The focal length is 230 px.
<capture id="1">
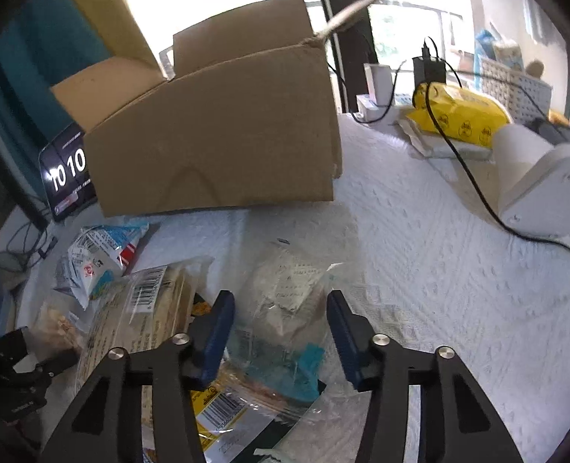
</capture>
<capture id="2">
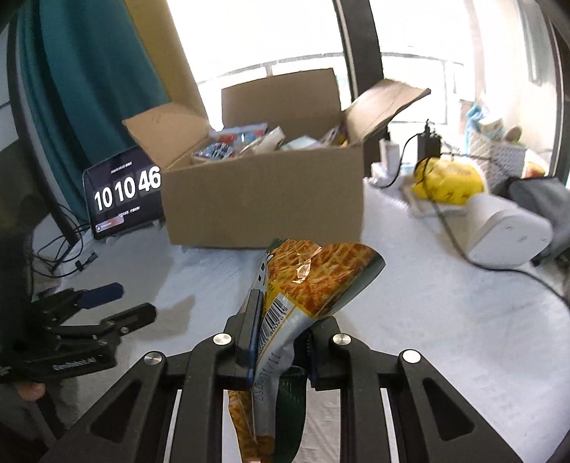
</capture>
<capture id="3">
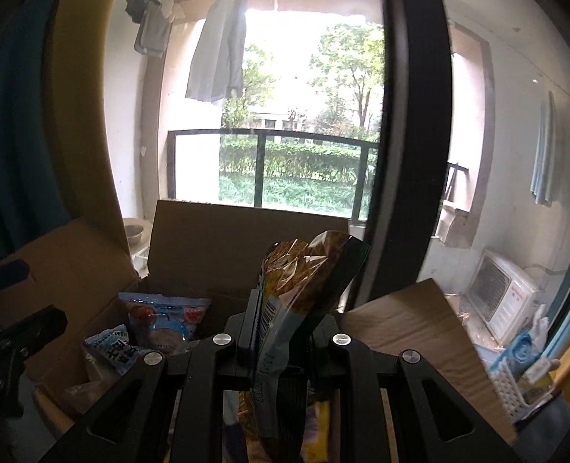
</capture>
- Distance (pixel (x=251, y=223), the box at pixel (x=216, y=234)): 1.8 in
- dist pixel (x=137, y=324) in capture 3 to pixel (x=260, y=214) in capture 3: 8.3 in
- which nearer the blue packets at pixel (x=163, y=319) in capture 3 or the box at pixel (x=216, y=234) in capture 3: The blue packets
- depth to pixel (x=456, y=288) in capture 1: 4.6 in
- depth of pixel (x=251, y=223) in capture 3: 11.1 in
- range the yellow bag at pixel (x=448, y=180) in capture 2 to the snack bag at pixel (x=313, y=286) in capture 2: 12.1 in
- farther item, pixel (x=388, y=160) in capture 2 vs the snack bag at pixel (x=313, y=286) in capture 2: Pixel (x=388, y=160) in capture 2
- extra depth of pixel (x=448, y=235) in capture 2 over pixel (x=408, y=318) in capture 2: 2.8 in
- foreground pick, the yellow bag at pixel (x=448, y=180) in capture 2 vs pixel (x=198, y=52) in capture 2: The yellow bag at pixel (x=448, y=180) in capture 2
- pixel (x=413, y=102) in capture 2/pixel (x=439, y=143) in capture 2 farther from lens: Pixel (x=439, y=143) in capture 2
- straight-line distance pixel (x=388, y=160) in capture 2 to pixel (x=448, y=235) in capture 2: 6.5 in
